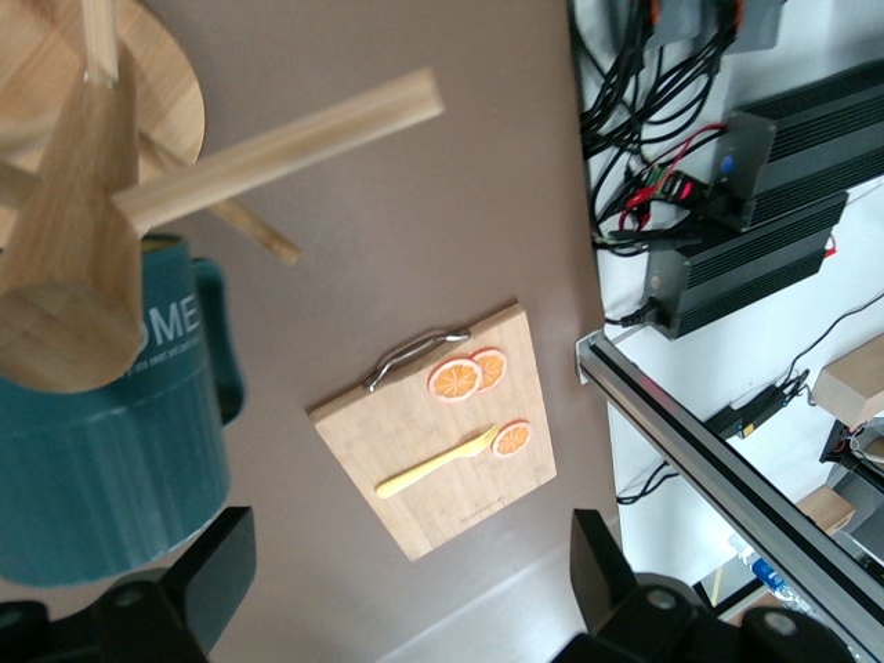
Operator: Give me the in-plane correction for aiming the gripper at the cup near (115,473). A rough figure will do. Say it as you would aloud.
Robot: Nine centimetres to the left, then two centimetres up.
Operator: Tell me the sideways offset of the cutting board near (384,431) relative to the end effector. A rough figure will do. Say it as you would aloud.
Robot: Five centimetres to the left.
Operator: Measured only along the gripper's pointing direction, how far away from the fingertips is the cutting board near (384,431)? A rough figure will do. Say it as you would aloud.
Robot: Thirty-nine centimetres.
